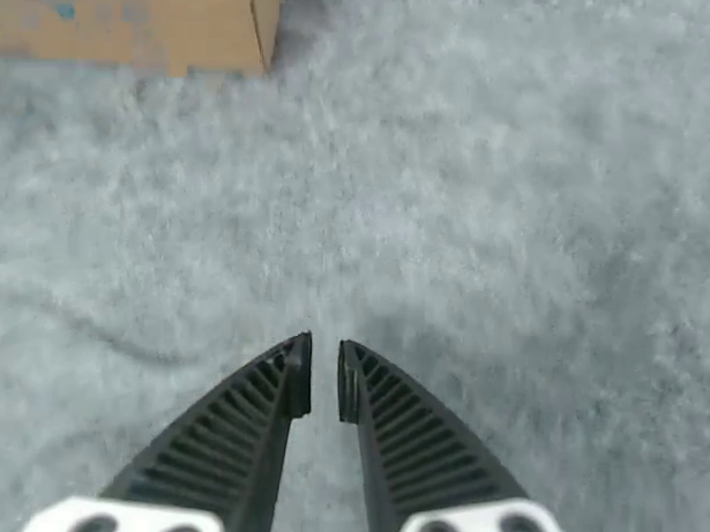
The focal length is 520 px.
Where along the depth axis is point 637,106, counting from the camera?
~21.8 cm.
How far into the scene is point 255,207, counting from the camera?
~18.9 cm.
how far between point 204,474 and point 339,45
~19.3 cm.
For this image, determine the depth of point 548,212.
~19.7 cm.
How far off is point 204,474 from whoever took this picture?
~8.8 cm.
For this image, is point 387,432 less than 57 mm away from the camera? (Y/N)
N.
